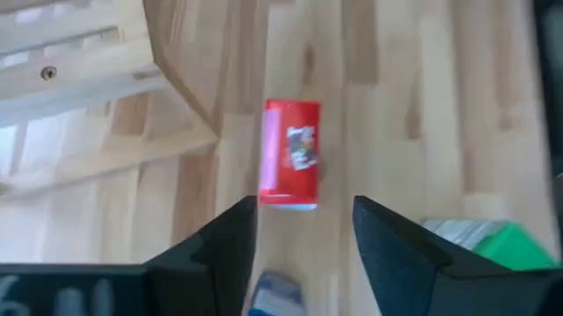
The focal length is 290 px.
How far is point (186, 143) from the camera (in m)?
0.317
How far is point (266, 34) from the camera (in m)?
0.345
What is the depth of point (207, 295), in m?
0.053
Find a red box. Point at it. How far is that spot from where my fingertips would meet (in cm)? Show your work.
Where the fingertips would meet: at (309, 210), depth ~ 11.0 cm
Red box: at (292, 115), depth ~ 19.2 cm
Ahead = object depth - fingertip depth = 19.2 - 11.0 = 8.2 cm
Right of the fingertips ~ -0.4 cm
Down from the fingertips ~ -4.9 cm
Total distance = sqrt(ahead**2 + right**2 + down**2) = sqrt(8.2**2 + (-0.4)**2 + (-4.9)**2) = 9.6 cm
